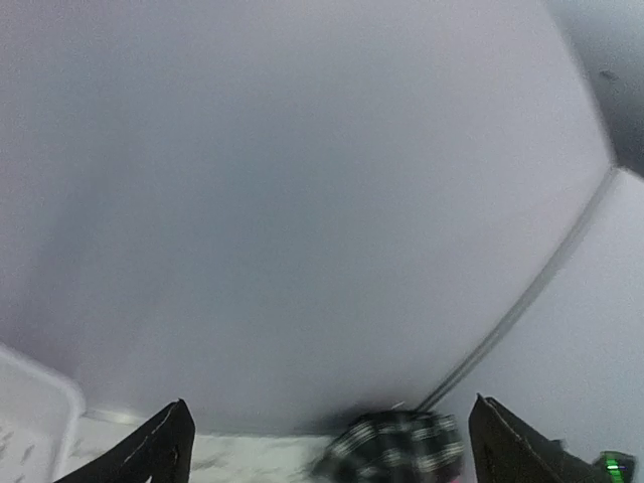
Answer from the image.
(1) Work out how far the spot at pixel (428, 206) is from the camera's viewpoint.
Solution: Estimated at 509 mm.
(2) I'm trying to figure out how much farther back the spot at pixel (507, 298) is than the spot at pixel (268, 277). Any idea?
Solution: The spot at pixel (507, 298) is farther by 323 mm.
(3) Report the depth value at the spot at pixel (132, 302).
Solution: Looks like 390 mm.
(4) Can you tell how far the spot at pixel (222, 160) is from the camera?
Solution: Approximately 351 mm.
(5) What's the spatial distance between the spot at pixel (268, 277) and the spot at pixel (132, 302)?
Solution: Close to 189 mm.
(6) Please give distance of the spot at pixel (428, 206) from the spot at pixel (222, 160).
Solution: About 314 mm.
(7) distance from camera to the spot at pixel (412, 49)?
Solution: I'd estimate 361 mm.
